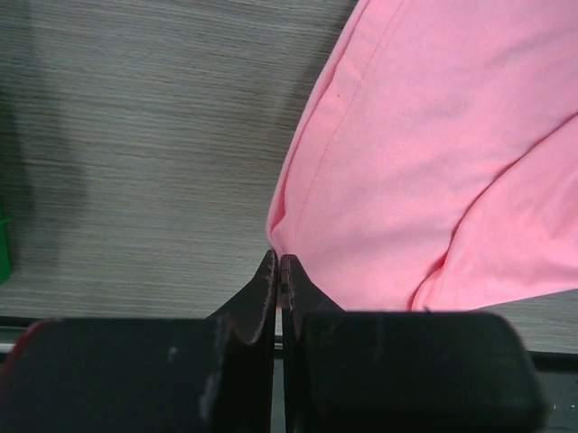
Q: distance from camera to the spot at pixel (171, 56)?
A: 8.7 inches, roughly.
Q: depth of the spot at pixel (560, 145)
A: 10.1 inches, roughly.
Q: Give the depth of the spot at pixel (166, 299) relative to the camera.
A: Roughly 10.5 inches.
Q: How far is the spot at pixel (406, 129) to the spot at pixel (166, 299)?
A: Approximately 8.4 inches.
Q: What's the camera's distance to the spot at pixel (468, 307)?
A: Somewhere near 11.0 inches.
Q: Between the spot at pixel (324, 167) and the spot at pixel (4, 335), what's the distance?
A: Close to 10.5 inches.
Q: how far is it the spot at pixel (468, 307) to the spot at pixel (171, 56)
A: Approximately 11.1 inches.
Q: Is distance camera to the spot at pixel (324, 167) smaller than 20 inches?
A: Yes
